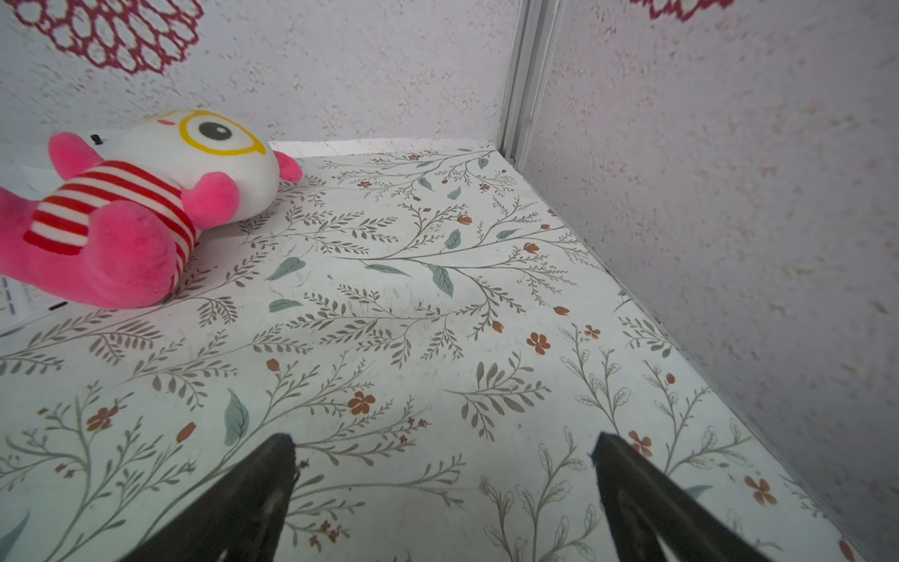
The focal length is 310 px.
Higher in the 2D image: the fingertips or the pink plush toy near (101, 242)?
the pink plush toy near (101, 242)
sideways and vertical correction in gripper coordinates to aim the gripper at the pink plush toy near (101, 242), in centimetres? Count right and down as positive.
(-19.8, -2.3)
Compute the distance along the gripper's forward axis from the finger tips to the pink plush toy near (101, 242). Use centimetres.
10.4
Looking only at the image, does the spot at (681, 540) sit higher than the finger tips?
no
